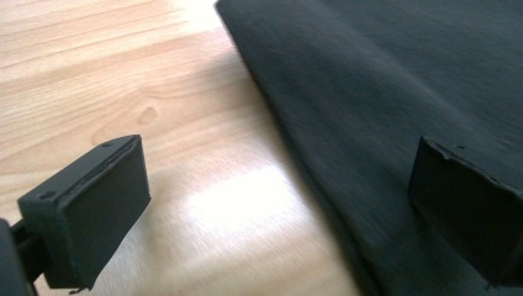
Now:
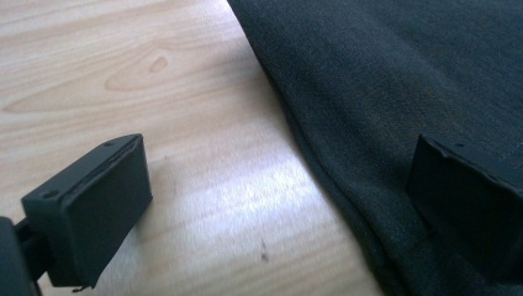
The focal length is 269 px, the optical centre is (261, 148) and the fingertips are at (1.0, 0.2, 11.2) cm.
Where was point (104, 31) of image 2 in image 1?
[88, 79]
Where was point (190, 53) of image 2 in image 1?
[180, 102]
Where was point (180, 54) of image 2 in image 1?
[169, 104]
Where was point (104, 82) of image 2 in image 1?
[90, 137]
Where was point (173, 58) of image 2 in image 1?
[162, 108]
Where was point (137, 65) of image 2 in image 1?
[125, 117]
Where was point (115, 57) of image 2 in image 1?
[101, 109]
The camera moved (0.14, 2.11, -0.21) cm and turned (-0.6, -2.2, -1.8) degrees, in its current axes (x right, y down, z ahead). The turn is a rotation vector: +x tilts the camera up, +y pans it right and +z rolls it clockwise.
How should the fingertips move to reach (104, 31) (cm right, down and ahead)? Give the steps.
In image 1: (88, 79)
Lens distortion: small
With the camera's turn undone = (88, 79) rotated by (0.6, 2.2, 1.8) degrees = (104, 72)
Shift in y = 72 − 31 = 41 px
Pixels from centre = 72 − 148 = -76 px
Depth = (focal length × move down − pixels from centre × move ahead) / shift = (269 × 2.11 − (-76) × (-0.21)) / 41 = (567.59 − 15.96) / 41 = 551.63 / 41 = 13.5 cm
Right of the camera = (x − centre x) × depth / focal length = (104 − 261) × 13.5 / 269 = -7.9 cm
Down from the camera = (y − centre y) × depth / focal length = (31 − 148) × 13.5 / 269 = -5.9 cm
From the fingertips = (right, down, depth) − fingertips = (-7.9, -5.9, 13.5) − (1.0, 0.2, 11.2) = (-8.9, -6.1, 2.3) cm
Between the fingers? no
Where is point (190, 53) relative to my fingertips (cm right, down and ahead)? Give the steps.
In image 1: (180, 102)
Lens distortion: small
With the camera's turn undone = (180, 102) rotated by (0.6, 2.2, 1.8) degrees = (193, 97)
Shift in y = 97 − 53 = 44 px
Pixels from centre = 97 − 148 = -51 px
Depth = (focal length × move down − pixels from centre × move ahead) / shift = (269 × 2.11 − (-51) × (-0.21)) / 44 = (567.59 − 10.71) / 44 = 556.88 / 44 = 12.7 cm
Right of the camera = (x − centre x) × depth / focal length = (190 − 261) × 12.7 / 269 = -3.4 cm
Down from the camera = (y − centre y) × depth / focal length = (53 − 148) × 12.7 / 269 = -4.5 cm
From the fingertips = (right, down, depth) − fingertips = (-3.4, -4.5, 12.7) − (1.0, 0.2, 11.2) = (-4.4, -4.7, 1.5) cm
Between the fingers? no
